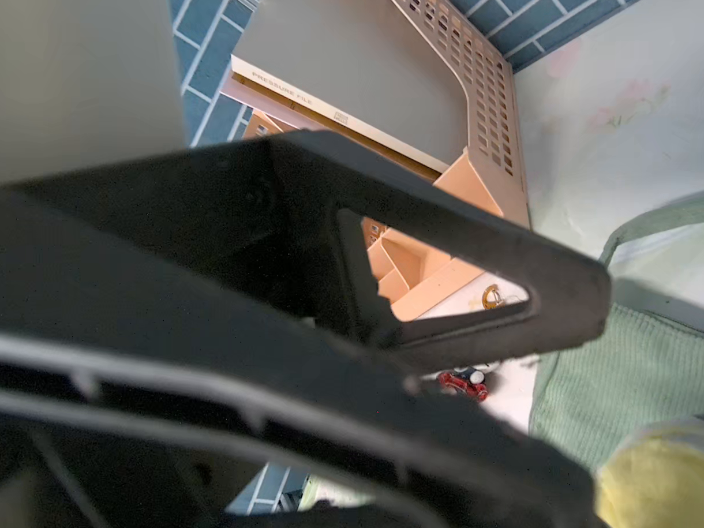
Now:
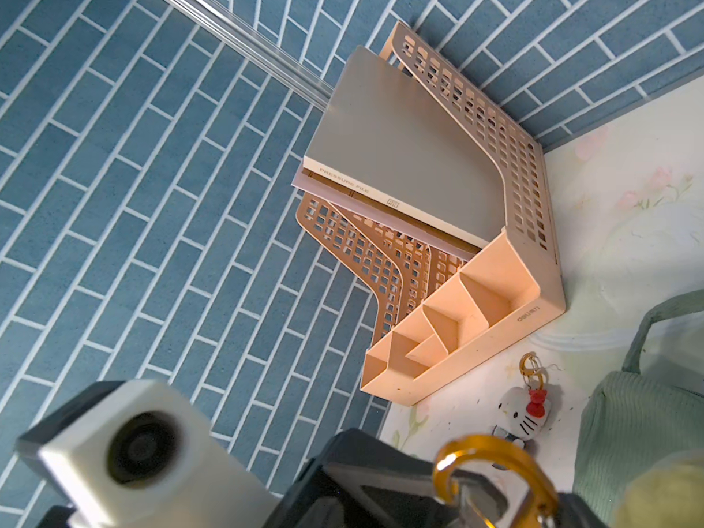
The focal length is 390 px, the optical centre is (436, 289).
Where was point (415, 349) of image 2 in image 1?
[378, 285]
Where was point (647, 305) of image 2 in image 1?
[612, 227]
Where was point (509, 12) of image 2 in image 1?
out of view
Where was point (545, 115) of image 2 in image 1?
[516, 28]
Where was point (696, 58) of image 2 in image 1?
out of view
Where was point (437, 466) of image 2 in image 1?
moved
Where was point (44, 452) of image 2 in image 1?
moved
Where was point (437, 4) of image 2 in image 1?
out of view
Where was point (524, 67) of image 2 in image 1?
out of view
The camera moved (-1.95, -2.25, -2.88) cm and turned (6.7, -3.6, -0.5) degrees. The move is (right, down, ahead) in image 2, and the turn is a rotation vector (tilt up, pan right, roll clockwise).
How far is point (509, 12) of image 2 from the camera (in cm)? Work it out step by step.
Match in image 1: out of view, so can't triangulate
Estimated depth ≈ 47.4 cm
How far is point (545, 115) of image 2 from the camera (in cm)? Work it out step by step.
Match in image 1: (516, 28)
Lens distortion: small, but non-square pixels can throw off triangulation
Estimated depth ≈ 59.0 cm
